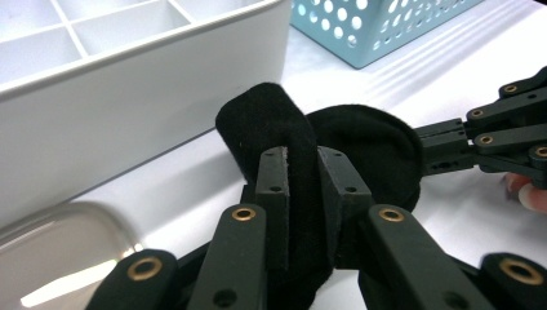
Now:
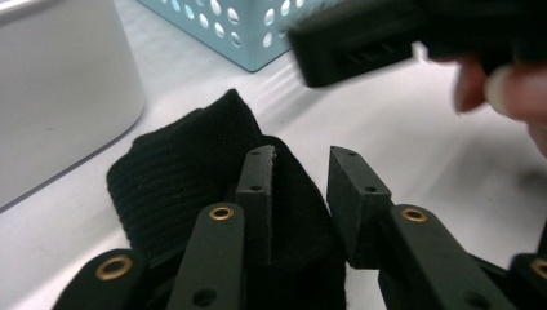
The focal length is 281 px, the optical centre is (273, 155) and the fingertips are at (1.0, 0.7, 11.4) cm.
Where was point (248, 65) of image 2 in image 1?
[356, 62]
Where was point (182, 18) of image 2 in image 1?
[304, 21]
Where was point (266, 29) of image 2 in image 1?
[379, 35]
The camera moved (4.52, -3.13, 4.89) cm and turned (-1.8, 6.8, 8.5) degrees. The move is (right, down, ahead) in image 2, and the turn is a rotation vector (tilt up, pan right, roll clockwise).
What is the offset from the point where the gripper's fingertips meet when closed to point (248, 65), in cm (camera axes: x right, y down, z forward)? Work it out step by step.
In image 1: (356, 62)
Lens distortion: small
With the camera's turn undone = (356, 62) rotated by (1.8, -6.8, -8.5) degrees = (307, 46)
Shift in x = 307 - 248 = 59 px
Pixels from centre = 307 - 273 = 34 px
Depth = (focal length * move right - pixels from centre * move ahead) / shift = (281 * 4.52 - 34 * 4.89) / 59 = (1270.12 - 166.26) / 59 = 1103.86 / 59 = 18.7 cm
Right of the camera = (x - centre x) * depth / focal length = (248 - 273) * 18.7 / 281 = -1.7 cm
Down from the camera = (y - centre y) * depth / focal length = (65 - 155) * 18.7 / 281 = -6.0 cm
Offset = (right, down, depth) - fingertips = (-1.7, -6.0, 18.7) - (1.0, 0.7, 11.4) = (-2.7, -6.7, 7.3) cm
If I closed now, would that point be between the fingertips? no
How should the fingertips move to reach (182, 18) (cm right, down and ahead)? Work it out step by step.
In image 1: (304, 21)
Lens distortion: small
With the camera's turn undone = (304, 21) rotated by (1.8, -6.8, -8.5) degrees = (250, 10)
Shift in x = 250 - 182 = 68 px
Pixels from centre = 250 - 273 = -23 px
Depth = (focal length * move right - pixels from centre * move ahead) / shift = (281 * 4.52 - (-23) * 4.89) / 68 = (1270.12 - (-112.47)) / 68 = 1382.59 / 68 = 20.3 cm
Right of the camera ≈ -6.7 cm
Down from the camera ≈ -10.0 cm
Offset = (right, down, depth) - fingertips = (-6.7, -10.0, 20.3) - (1.0, 0.7, 11.4) = (-7.7, -10.7, 8.9) cm
If I closed now, would that point be between the fingertips? no
